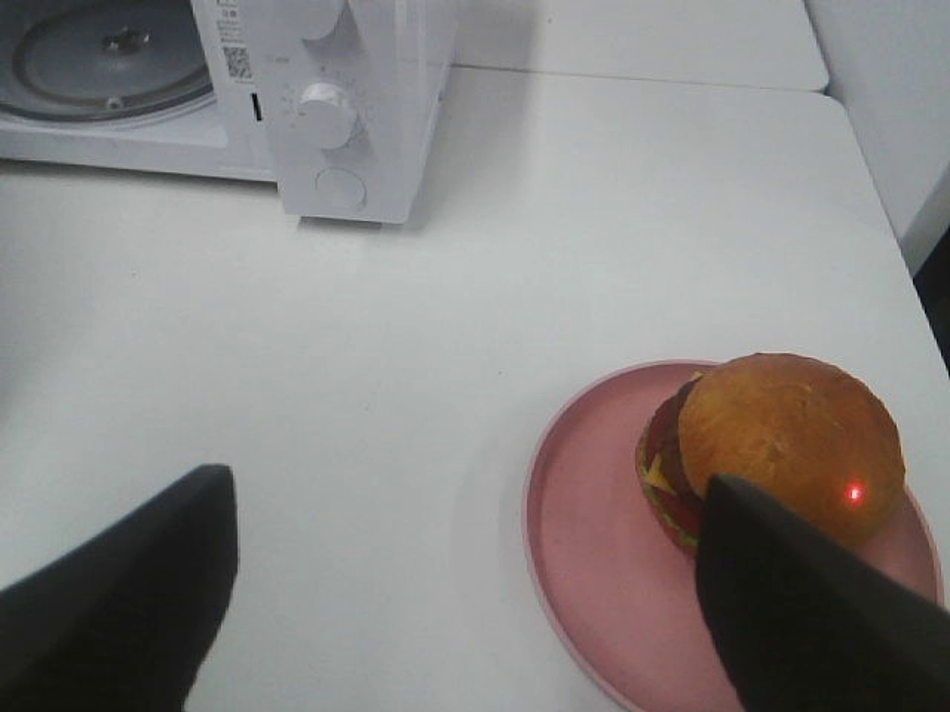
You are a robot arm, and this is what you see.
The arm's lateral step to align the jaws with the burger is 134mm to the right.
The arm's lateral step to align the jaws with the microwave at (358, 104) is 66mm to the left.
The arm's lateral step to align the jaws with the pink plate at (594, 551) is 65mm to the right.
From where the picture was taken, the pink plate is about 380mm away.
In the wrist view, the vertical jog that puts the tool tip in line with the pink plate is 169mm down.
